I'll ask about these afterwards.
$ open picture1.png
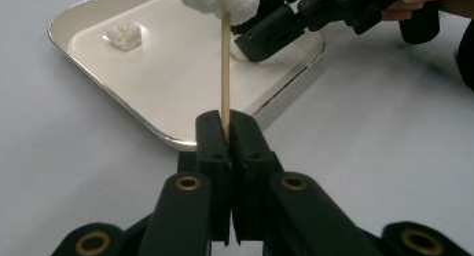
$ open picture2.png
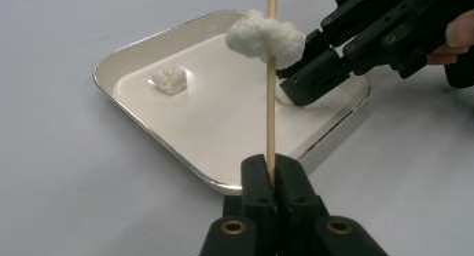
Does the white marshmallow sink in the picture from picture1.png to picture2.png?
Yes

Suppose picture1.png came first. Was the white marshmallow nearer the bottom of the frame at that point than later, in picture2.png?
No

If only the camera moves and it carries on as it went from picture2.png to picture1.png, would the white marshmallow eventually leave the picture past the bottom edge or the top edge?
The top edge

